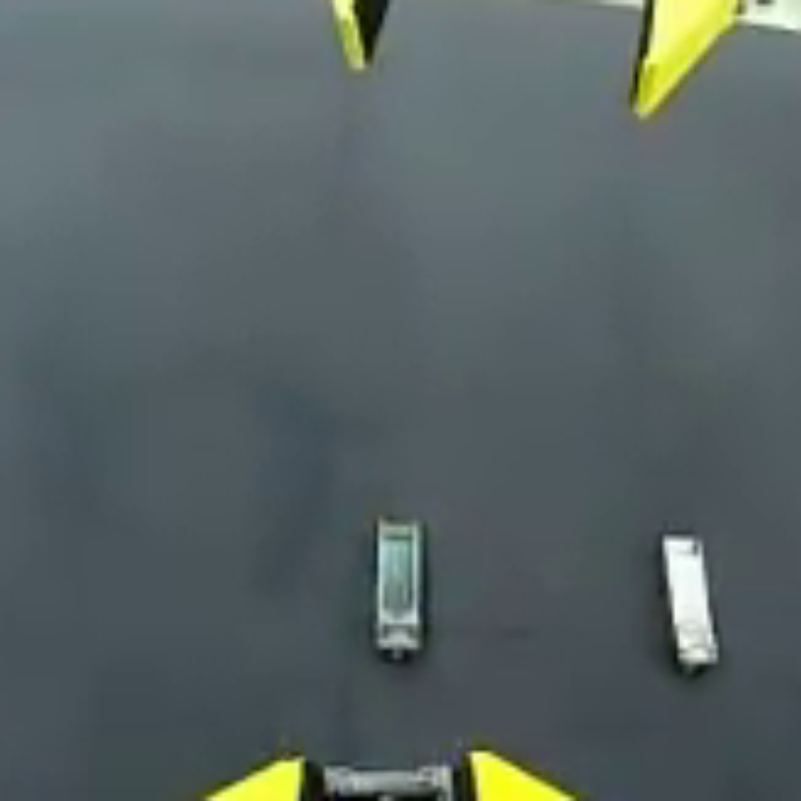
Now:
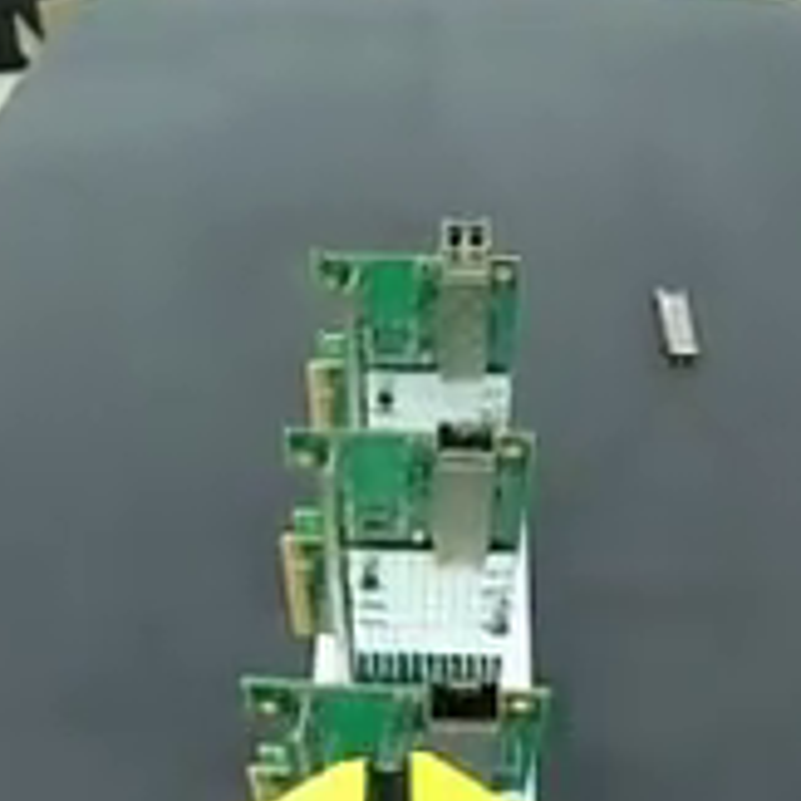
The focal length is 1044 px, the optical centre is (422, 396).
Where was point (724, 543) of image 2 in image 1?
out of view
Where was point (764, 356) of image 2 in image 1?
[792, 636]
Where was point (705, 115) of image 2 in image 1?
[711, 210]
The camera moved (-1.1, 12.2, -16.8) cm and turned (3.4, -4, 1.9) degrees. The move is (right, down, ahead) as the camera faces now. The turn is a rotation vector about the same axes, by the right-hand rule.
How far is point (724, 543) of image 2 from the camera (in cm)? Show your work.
Same point in image 1: out of view, so can't triangulate
Estimated depth ≈ 41.8 cm
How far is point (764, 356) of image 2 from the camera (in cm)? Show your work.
Same point in image 1: (792, 636)
Lens distortion: too large to triangulate
Estimated depth ≈ 50.3 cm
